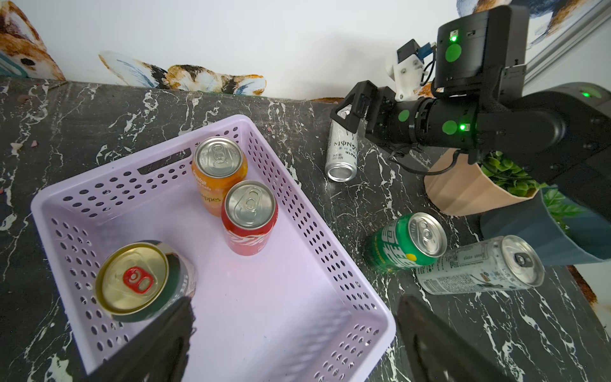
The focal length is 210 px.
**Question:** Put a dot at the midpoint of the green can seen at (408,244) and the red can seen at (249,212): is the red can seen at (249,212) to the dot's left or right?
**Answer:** left

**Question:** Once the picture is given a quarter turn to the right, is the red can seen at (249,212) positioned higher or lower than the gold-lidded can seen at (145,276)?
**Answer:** lower

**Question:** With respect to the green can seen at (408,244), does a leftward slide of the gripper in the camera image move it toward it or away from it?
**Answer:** away from it

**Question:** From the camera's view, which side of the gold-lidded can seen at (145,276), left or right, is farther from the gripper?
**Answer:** left

